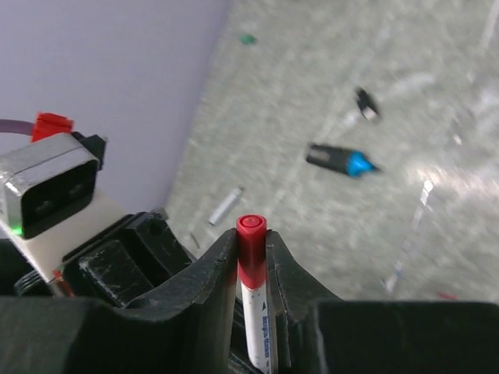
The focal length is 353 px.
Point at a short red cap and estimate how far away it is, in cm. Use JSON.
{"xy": [250, 243], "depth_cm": 14.0}
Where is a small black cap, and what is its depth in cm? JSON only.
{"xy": [366, 103], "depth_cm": 36.3}
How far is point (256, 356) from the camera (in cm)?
17.7
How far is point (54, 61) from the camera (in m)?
0.57
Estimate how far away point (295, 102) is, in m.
0.47
